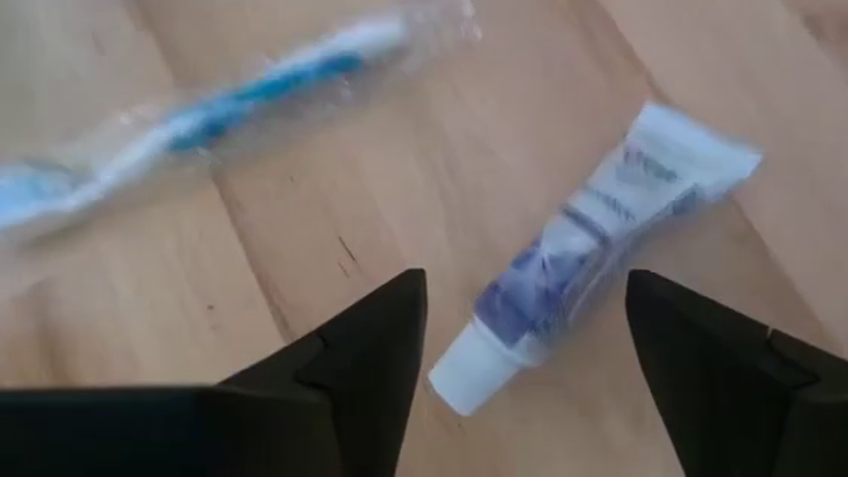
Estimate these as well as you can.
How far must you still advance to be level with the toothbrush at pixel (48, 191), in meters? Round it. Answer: 0.06 meters along the approach axis.
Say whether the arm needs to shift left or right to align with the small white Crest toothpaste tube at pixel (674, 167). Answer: Hmm, right.
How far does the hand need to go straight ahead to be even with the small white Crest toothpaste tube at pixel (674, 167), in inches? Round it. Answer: Roughly 1 inch.
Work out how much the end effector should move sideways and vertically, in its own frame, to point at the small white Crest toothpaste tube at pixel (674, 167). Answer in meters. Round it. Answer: The gripper should go 0.04 meters right and 0.02 meters up.
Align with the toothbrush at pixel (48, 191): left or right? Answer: Hmm, left.
